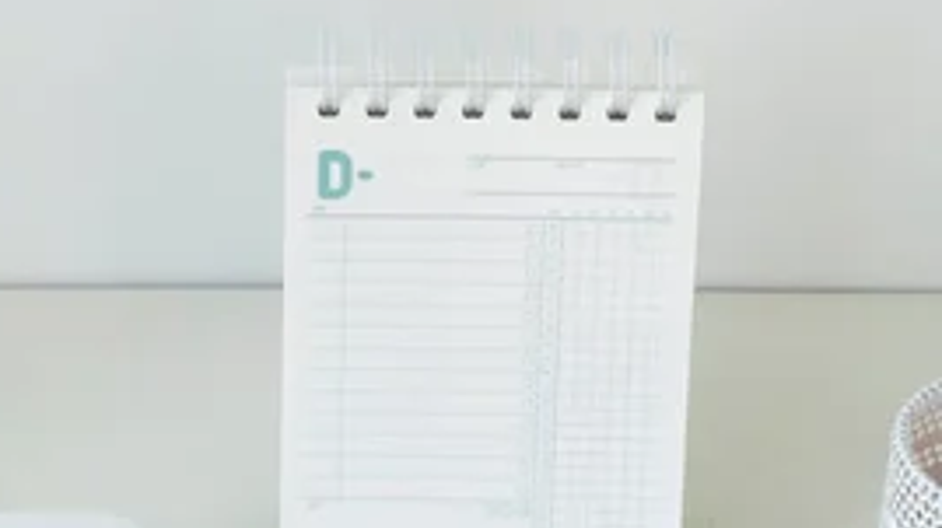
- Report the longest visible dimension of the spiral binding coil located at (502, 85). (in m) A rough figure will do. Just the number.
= 0.11
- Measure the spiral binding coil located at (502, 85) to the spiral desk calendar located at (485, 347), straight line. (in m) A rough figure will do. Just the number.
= 0.07
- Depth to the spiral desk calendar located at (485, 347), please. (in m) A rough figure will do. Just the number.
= 1.15
